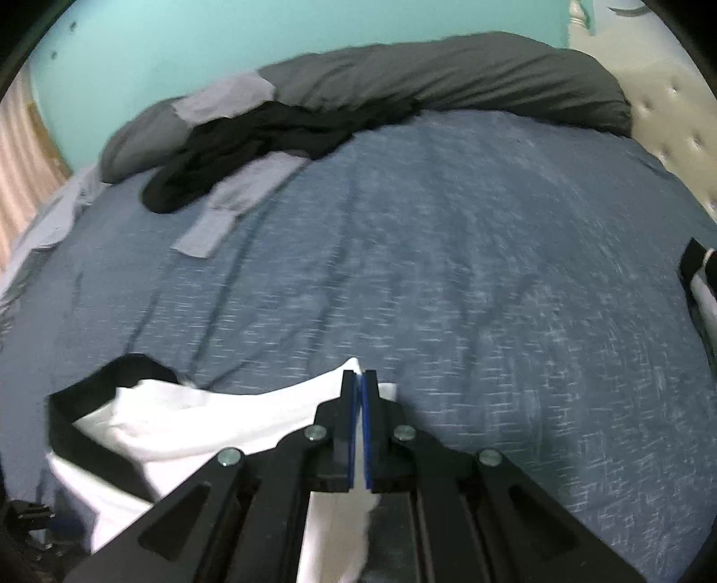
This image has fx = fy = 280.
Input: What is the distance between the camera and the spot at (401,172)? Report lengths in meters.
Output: About 0.333 m.
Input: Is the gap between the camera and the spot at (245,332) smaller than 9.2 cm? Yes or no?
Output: No.
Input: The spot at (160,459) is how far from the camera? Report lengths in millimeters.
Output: About 133 mm.
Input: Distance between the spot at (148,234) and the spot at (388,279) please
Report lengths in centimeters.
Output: About 41.5 cm.
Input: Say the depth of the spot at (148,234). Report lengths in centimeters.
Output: About 36.0 cm.
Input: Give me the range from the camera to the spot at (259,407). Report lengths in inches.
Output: About 6.0 in.
